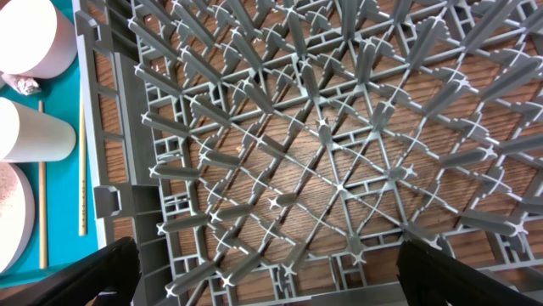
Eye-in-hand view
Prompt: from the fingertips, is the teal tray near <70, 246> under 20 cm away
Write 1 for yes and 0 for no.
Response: 0

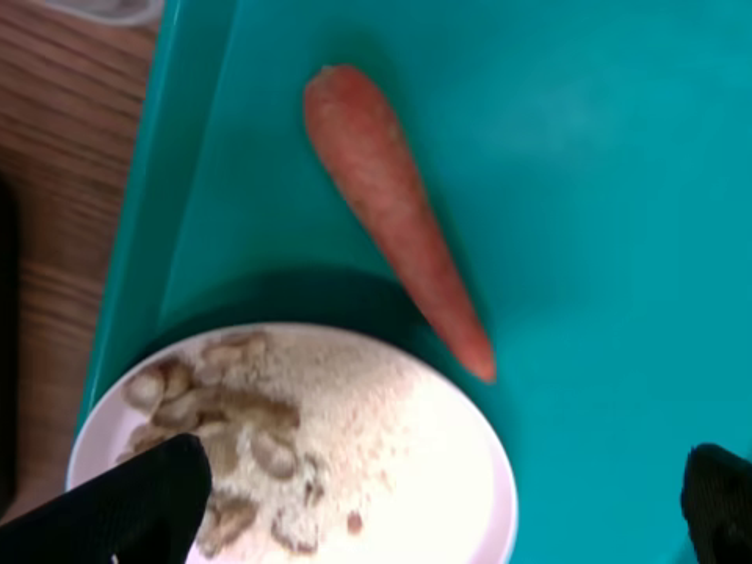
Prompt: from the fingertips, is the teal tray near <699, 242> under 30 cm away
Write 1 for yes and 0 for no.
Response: 1

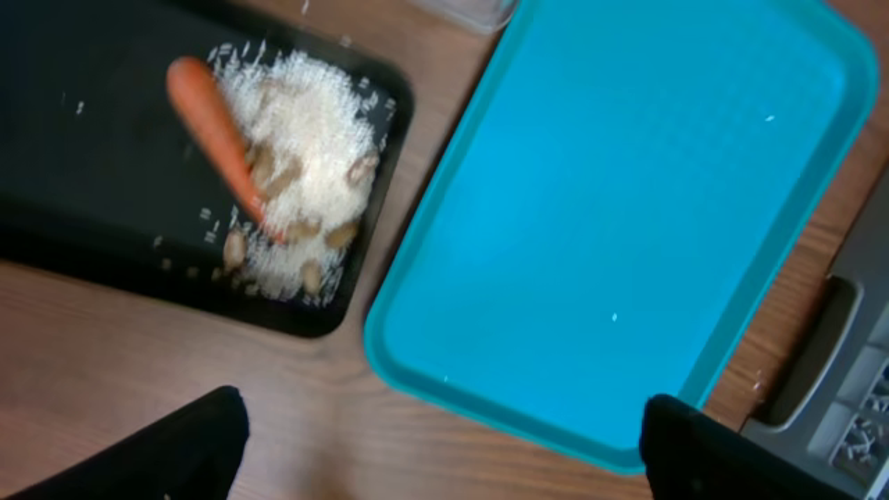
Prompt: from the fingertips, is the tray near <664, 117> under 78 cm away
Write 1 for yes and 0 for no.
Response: 1

